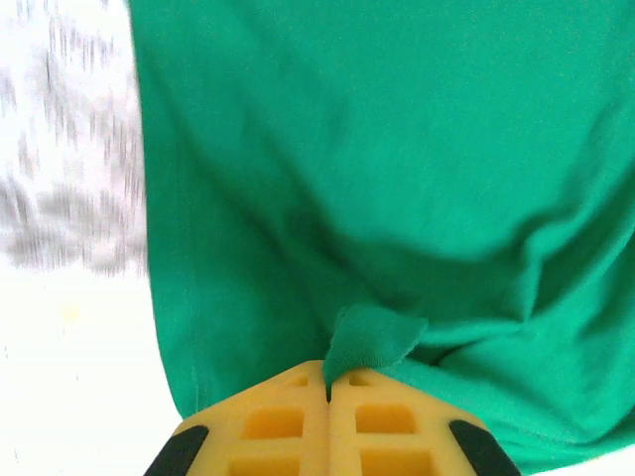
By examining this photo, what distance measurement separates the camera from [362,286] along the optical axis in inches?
7.47

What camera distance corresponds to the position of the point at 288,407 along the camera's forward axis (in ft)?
0.233

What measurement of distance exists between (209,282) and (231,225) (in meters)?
0.028

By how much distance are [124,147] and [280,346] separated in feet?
0.380

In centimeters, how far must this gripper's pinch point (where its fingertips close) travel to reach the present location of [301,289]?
9.4

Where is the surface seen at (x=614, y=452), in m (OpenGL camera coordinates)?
(0.168, -0.123, -0.220)

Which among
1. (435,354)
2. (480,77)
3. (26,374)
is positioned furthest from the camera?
(480,77)

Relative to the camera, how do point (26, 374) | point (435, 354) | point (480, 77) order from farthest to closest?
point (480, 77)
point (435, 354)
point (26, 374)

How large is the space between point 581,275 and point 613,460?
112 millimetres

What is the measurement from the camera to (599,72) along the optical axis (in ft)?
0.785

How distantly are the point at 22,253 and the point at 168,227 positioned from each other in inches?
2.34

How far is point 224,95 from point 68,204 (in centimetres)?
8.6

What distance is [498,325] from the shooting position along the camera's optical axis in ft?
0.637

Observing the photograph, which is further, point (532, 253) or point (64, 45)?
point (532, 253)

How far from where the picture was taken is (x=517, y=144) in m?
0.222

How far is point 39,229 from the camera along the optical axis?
16.4 centimetres

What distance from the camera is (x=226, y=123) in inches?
7.26

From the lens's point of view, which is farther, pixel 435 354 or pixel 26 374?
pixel 435 354

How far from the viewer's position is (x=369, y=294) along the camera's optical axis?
0.189 metres

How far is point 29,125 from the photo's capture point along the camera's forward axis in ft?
0.545

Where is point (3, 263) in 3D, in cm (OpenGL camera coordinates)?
(-13.3, -1.0, -16.0)

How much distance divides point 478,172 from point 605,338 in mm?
118

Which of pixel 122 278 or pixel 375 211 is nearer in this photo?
pixel 122 278

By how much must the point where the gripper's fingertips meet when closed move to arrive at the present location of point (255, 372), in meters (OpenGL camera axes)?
(-0.032, -0.027, -0.082)

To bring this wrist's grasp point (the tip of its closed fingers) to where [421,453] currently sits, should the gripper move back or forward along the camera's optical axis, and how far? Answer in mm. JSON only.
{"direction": "back", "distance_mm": 35}

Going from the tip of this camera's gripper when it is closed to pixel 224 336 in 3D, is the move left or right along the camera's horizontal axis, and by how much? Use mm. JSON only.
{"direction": "left", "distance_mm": 46}

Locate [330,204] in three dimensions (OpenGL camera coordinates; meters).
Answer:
(0.005, 0.017, -0.191)
